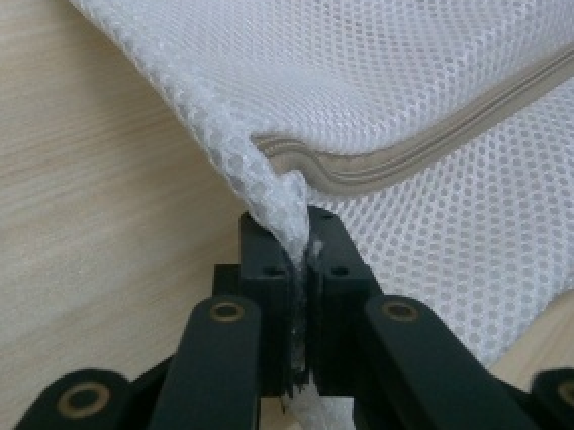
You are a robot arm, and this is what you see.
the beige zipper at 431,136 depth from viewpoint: 6in
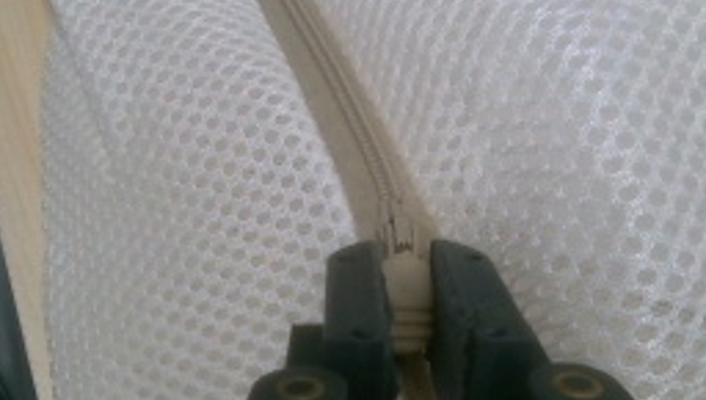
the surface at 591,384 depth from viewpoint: 3in
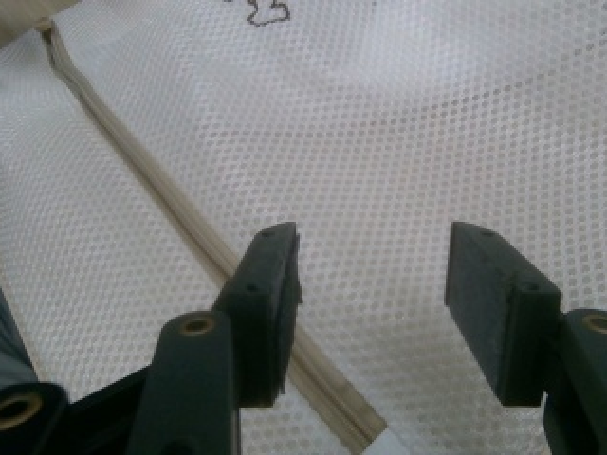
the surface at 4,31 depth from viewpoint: 13in
